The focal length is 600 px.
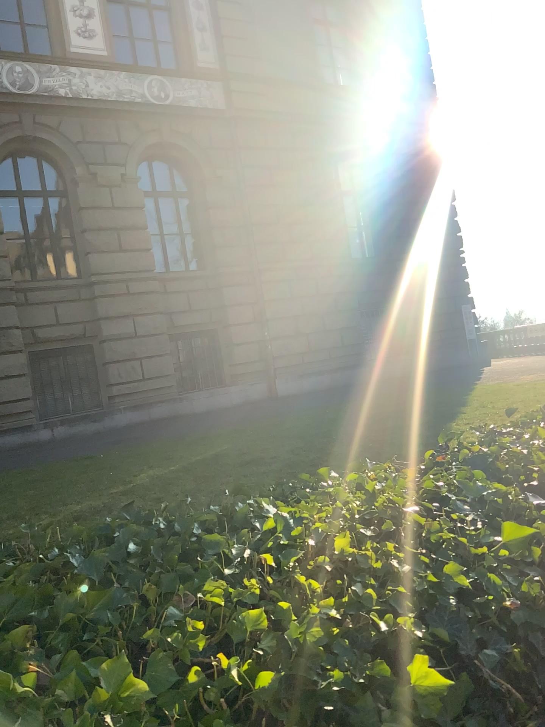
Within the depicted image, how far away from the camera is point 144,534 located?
3.62ft

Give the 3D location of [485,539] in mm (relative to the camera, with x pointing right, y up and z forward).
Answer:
(391, -336, 1101)

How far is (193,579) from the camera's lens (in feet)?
3.13

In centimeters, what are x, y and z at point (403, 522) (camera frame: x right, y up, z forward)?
(25, -32, 117)

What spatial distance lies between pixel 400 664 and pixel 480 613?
6.6 inches

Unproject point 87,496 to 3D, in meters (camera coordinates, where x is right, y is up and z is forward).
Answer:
(-1.44, -1.11, 4.73)

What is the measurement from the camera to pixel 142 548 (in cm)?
104

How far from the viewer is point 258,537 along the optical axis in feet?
3.60

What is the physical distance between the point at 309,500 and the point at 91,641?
1.86ft

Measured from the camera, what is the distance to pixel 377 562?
1018 millimetres

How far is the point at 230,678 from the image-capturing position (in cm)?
77

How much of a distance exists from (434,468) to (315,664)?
0.82 metres

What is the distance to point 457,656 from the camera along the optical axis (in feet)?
2.78

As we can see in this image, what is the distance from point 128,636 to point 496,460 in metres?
1.07

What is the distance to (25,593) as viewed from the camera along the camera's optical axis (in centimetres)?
94

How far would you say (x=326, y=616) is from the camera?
2.84 feet
